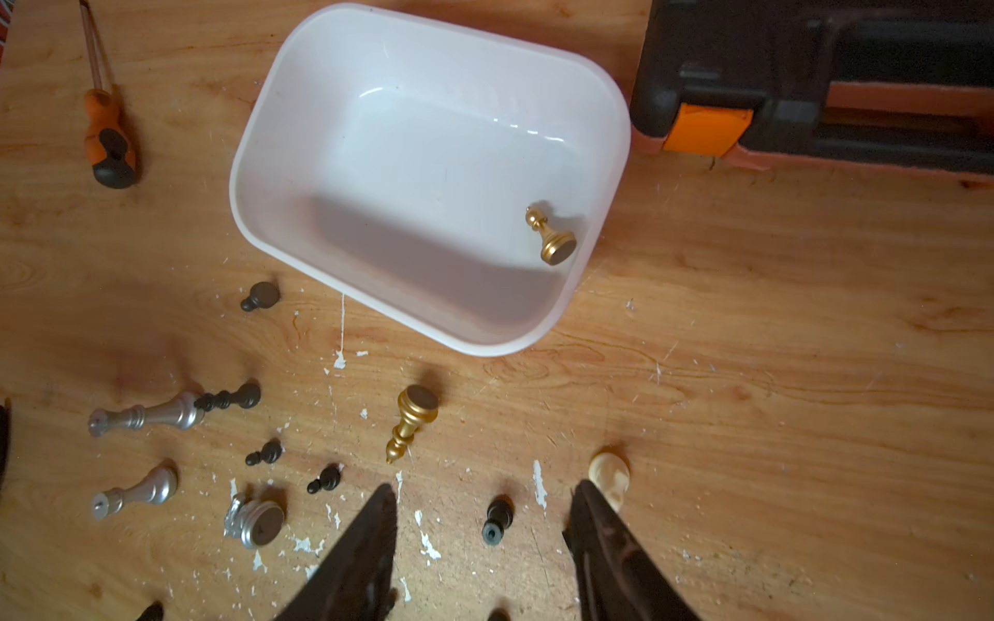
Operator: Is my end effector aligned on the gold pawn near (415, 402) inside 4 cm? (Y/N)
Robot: N
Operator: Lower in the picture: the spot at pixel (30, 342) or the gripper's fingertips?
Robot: The gripper's fingertips
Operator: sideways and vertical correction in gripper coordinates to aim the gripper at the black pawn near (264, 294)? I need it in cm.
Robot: Left by 18.7 cm, down by 3.6 cm
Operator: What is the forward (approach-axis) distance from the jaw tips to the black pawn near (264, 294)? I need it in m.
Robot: 0.200 m
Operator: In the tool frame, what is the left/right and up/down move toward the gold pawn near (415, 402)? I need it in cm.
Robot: Left by 4.9 cm, down by 7.3 cm
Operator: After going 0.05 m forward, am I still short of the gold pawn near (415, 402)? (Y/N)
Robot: Y
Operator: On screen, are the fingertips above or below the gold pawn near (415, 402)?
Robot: Below
